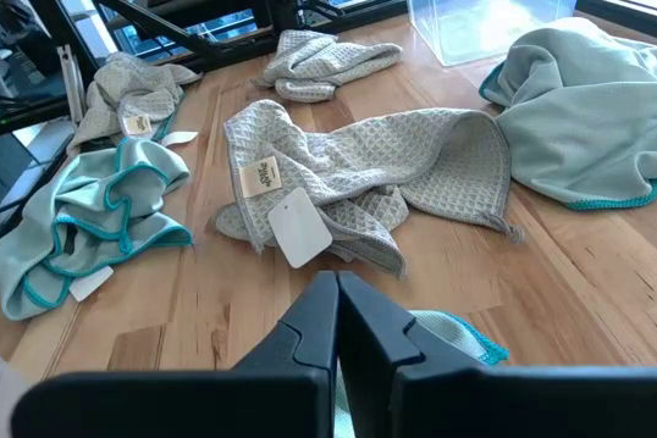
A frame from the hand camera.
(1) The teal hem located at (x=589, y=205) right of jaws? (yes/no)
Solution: yes
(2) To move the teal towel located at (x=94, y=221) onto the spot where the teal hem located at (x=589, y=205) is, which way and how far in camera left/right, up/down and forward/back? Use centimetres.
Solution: right by 37.7 cm, up by 1.1 cm, back by 9.4 cm
